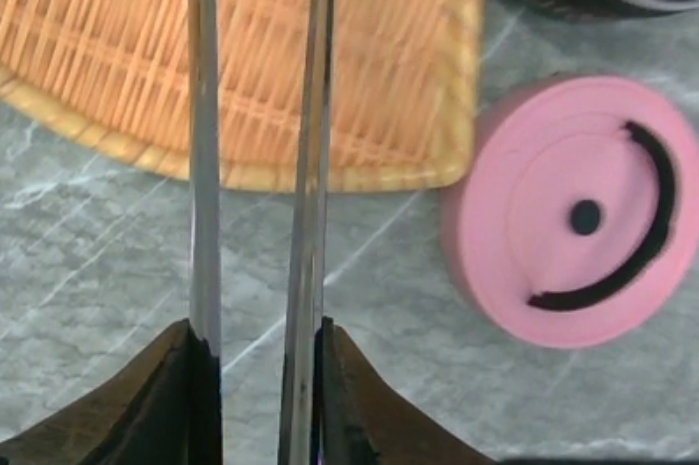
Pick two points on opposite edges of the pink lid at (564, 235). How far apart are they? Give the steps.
True span ≈ 12.0 cm
Edge pixels: (518, 337), (633, 83)
Span in the image = √((633 − 518)² + (337 − 83)²) = 279 px
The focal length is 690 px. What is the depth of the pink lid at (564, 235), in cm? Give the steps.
Depth = focal length × true span / span in the image = 690 × 12.0 / 279 = 29.7 cm
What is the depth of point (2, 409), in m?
0.289
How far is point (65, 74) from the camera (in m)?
0.247
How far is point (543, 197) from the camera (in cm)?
29.9
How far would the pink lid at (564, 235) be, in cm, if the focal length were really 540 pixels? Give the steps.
Depth = focal length × true span / span in the image = 540 × 12.0 / 279 = 23.2 cm
